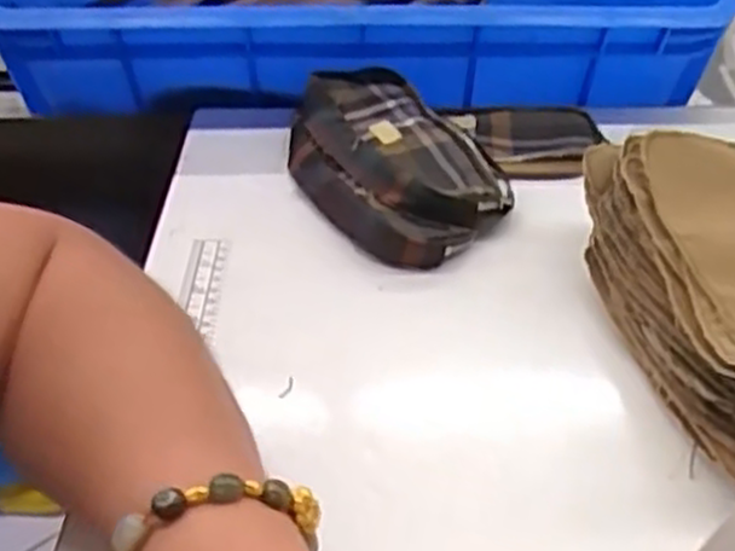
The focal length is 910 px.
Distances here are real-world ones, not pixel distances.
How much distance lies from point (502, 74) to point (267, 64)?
0.558 ft

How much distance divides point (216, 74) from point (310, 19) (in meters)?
0.086

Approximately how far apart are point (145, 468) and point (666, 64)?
1.637 ft

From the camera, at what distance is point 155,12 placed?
0.606 meters

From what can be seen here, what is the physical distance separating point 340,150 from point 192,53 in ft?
0.479

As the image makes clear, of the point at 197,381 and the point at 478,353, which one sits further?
the point at 478,353

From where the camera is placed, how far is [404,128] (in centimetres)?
58.4

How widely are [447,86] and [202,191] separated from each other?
19.5cm

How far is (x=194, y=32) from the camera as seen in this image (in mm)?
618

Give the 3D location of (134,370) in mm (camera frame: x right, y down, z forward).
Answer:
(-85, 35, 335)

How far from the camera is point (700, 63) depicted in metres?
0.651

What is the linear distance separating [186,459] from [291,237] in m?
0.262

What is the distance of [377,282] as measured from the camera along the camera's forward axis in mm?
503

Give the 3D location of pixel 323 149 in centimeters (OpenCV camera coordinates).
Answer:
(-2.8, -7.9, 57.7)

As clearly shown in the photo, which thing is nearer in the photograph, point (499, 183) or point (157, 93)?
point (499, 183)

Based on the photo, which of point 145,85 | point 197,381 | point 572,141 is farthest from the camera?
point 145,85

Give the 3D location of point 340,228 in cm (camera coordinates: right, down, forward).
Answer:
(-1.6, -2.7, 54.0)

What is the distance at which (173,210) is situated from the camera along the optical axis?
1.860ft

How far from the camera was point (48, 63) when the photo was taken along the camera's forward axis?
63.9 cm

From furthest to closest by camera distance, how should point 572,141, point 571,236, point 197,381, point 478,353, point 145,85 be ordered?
point 145,85 → point 572,141 → point 571,236 → point 478,353 → point 197,381

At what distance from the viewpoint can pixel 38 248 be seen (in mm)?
377

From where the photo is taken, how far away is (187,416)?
31.8cm

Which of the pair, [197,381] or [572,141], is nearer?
[197,381]
